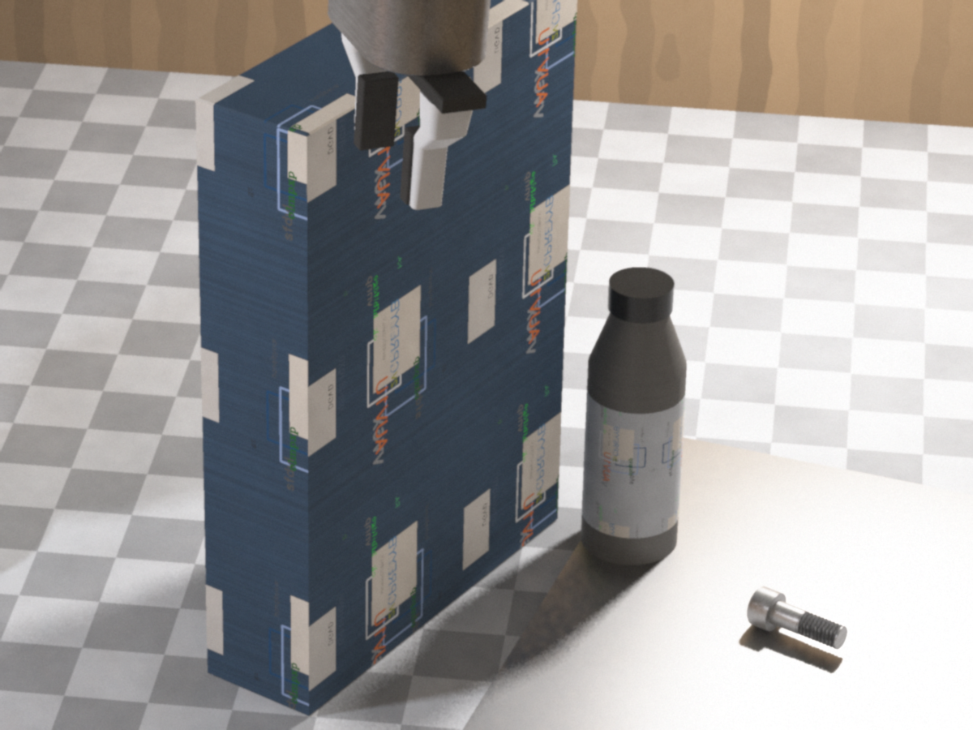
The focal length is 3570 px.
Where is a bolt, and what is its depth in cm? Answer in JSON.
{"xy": [792, 618], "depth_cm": 161.3}
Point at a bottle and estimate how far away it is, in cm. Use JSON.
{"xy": [634, 423], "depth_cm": 163.3}
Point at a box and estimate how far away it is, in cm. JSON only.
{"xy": [375, 353], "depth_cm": 151.7}
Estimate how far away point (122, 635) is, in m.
1.615
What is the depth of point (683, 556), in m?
1.680
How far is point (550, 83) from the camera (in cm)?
157.4
